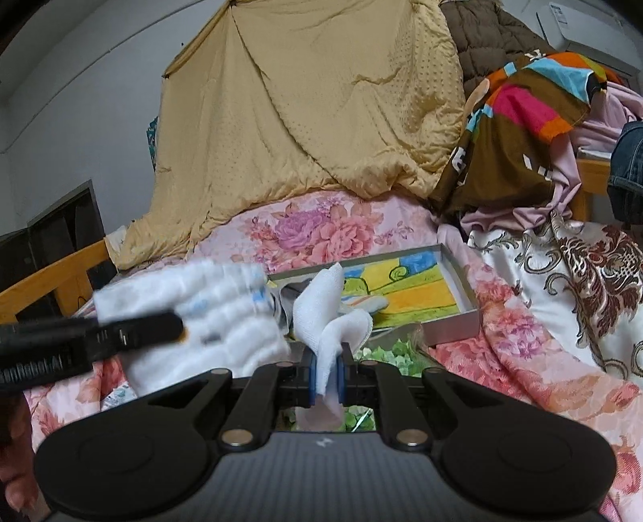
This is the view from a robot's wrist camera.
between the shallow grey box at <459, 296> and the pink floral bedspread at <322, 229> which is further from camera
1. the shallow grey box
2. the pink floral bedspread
2
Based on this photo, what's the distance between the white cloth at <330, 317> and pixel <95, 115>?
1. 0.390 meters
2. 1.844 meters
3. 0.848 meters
2
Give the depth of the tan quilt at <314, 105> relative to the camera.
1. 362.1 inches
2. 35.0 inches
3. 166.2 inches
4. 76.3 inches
2
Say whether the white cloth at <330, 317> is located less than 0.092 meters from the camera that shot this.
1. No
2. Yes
1
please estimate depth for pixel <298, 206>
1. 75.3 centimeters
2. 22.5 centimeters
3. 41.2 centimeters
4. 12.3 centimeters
1
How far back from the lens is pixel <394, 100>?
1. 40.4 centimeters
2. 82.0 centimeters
2
